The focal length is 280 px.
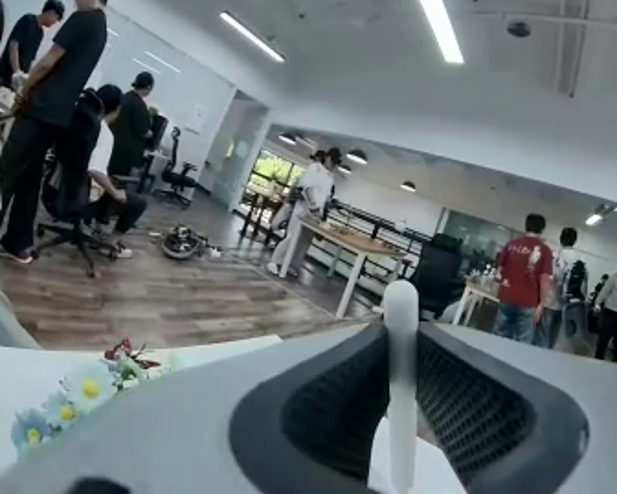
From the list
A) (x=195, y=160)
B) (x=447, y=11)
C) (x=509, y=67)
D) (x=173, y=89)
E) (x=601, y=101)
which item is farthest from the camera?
(x=195, y=160)

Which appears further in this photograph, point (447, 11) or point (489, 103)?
point (489, 103)

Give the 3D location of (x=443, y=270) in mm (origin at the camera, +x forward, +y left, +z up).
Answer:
(2928, -1503, -320)

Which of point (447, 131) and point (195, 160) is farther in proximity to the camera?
point (195, 160)

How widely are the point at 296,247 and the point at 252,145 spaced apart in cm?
321.5

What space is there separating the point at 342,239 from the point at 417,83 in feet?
9.222

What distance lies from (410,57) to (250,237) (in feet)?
12.494

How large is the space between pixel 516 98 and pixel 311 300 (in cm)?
356.7

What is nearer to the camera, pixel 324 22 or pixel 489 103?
pixel 489 103

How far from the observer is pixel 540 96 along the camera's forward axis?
229.2 centimetres

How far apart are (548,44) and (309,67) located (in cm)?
454.2

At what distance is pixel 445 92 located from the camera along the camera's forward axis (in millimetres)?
3187

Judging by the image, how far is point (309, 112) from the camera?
4.982 m

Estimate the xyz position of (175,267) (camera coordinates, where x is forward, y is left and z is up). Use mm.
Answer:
(2590, 1201, -203)

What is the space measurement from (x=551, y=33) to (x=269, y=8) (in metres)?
4.331

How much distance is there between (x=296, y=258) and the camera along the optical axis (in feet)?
11.151

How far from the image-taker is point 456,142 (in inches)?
121.98

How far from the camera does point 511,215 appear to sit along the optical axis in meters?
3.853

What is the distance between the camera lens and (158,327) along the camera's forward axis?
1.728m

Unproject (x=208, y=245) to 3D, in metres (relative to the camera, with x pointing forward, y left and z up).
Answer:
(3.391, 1.174, 0.002)

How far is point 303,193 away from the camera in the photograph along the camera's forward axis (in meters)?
3.266

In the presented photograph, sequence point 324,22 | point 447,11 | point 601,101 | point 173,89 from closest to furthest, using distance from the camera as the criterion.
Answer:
point 447,11 → point 601,101 → point 324,22 → point 173,89

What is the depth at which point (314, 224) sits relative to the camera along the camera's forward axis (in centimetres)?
306.0
